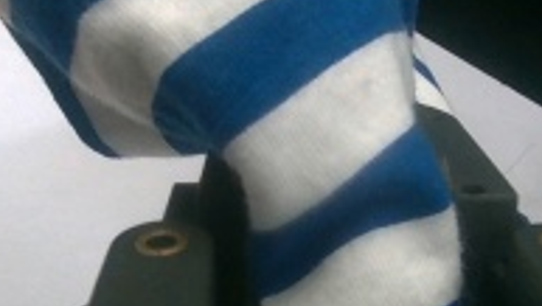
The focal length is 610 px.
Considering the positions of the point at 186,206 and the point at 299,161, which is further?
the point at 186,206

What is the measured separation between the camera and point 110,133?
9.7 cm

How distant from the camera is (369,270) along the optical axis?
7.2cm

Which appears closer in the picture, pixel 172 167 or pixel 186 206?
pixel 186 206

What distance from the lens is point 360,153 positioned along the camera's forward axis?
7.2 centimetres

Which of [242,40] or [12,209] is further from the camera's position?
[12,209]

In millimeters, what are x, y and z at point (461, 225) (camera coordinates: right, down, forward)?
(27, 11, 86)

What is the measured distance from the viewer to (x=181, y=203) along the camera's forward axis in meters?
0.096

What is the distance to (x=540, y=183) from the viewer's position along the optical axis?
15.74 inches

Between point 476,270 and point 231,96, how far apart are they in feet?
0.145

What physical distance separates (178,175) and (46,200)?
6.8 centimetres

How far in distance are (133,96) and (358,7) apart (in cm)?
3.0

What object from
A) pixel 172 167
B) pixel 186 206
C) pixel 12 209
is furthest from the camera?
pixel 172 167

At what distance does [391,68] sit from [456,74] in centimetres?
44.3

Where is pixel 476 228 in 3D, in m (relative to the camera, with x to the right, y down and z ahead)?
(0.030, 0.011, 0.086)

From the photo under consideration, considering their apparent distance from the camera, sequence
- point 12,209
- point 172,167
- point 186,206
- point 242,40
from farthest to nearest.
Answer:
point 172,167 → point 12,209 → point 186,206 → point 242,40

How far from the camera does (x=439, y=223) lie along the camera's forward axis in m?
0.076

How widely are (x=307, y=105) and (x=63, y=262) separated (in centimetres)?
22.0

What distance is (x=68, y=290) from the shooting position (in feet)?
0.830

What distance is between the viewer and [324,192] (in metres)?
0.072

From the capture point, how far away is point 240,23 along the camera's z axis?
72 millimetres

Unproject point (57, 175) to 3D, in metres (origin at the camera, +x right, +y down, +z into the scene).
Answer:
(-0.105, 0.012, 0.304)

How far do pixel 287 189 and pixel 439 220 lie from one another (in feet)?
0.065
